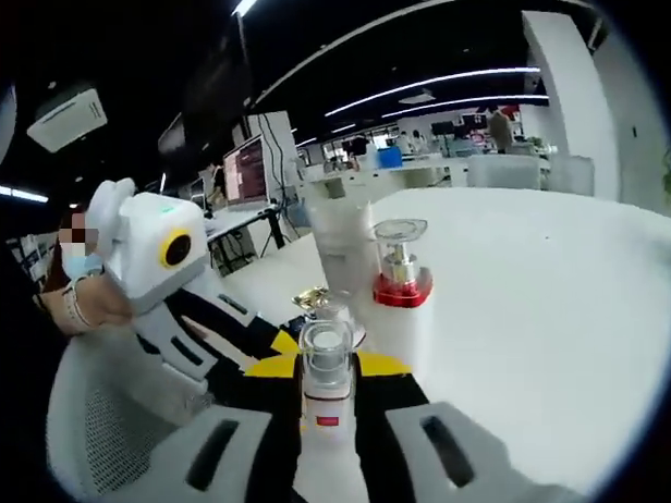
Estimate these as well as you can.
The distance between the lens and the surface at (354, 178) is 301.3 centimetres.
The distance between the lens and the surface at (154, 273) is 10.3 centimetres.
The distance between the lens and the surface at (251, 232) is 207.7 centimetres.
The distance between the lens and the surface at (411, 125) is 468.8 centimetres.
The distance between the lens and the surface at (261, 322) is 16.3 centimetres.
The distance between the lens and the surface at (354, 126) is 498.5 centimetres.
